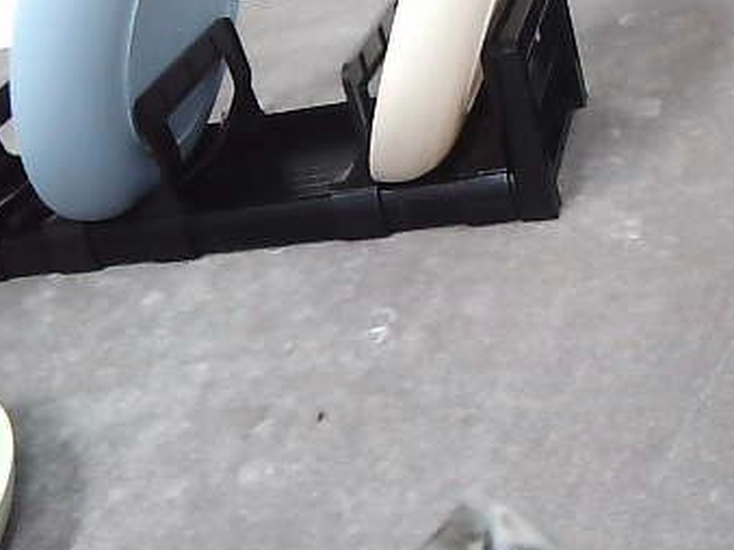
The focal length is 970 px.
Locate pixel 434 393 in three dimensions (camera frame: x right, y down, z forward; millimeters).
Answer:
(23, 42, 341)

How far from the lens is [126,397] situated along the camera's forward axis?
40.2cm

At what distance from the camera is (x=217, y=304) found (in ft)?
1.440

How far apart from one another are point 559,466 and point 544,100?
0.191 meters

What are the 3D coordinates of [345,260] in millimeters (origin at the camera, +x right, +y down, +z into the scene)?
(-9, -6, 438)

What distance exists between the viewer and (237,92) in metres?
0.534

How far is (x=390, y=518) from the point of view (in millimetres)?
298

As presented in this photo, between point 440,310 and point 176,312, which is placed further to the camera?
point 176,312

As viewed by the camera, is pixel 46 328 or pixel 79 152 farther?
pixel 46 328

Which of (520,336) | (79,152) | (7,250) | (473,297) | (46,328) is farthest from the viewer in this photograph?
(7,250)

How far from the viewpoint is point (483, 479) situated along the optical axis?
0.980 ft

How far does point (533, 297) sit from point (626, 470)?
0.102 meters

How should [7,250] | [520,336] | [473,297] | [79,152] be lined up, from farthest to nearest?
[7,250]
[79,152]
[473,297]
[520,336]

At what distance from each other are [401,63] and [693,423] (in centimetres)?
17.3

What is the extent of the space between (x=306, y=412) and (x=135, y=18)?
18.0 centimetres

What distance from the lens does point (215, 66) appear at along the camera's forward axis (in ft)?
1.678

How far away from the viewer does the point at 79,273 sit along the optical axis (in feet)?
1.653

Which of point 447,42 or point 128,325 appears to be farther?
point 128,325

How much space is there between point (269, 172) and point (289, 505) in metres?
0.242

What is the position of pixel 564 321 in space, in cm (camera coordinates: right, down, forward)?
(7.2, 1.7, 35.1)

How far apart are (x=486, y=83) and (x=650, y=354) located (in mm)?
149

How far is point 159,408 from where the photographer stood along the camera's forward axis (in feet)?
1.271

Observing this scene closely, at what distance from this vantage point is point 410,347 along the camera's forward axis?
1.207 feet
